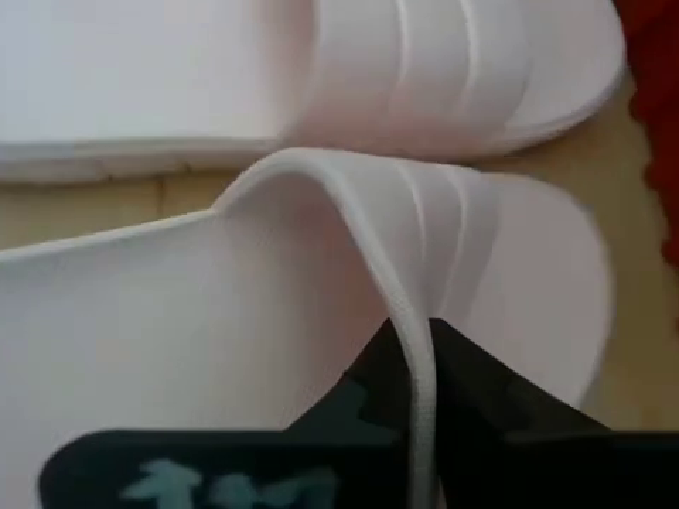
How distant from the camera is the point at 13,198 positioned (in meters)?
0.152

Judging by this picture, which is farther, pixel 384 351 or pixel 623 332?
pixel 623 332

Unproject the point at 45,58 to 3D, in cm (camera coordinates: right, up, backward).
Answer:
(-9.3, 6.2, -15.0)

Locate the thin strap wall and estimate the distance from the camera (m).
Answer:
(413, 352), 0.083 m

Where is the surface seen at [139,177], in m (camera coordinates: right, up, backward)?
(-0.066, 0.026, -0.156)

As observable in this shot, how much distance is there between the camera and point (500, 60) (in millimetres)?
144

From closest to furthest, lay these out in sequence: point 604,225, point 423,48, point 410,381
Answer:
point 410,381 → point 423,48 → point 604,225

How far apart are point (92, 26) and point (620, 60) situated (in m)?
0.198

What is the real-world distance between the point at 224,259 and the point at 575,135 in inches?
6.02

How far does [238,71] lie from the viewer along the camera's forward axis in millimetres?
151

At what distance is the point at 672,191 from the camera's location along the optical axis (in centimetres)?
17.7

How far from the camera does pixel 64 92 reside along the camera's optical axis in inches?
5.73

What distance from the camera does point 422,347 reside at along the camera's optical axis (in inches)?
3.35

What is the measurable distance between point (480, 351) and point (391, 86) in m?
0.086

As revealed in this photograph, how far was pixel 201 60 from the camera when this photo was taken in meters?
0.153

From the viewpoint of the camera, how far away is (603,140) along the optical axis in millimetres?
190

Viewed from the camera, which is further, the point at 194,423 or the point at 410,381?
the point at 194,423

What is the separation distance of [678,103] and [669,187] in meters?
0.033
